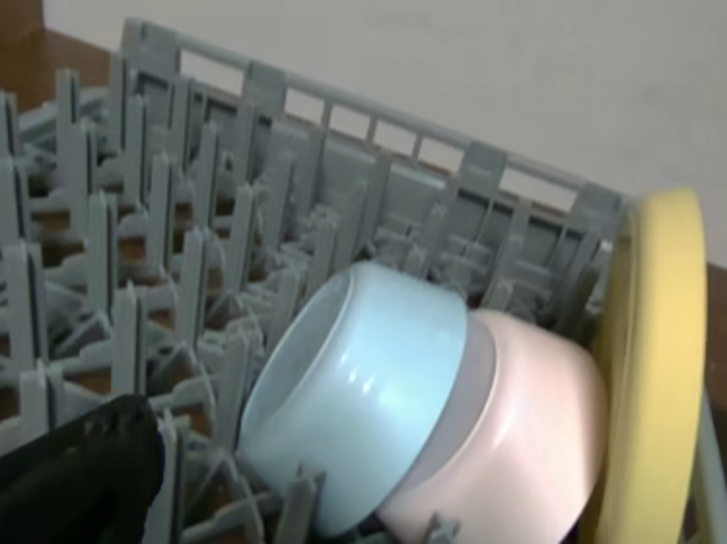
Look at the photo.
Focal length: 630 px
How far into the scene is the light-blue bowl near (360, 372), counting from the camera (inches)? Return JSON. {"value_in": 9.4}
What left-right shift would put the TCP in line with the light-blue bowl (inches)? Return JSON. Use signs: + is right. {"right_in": -1.4}
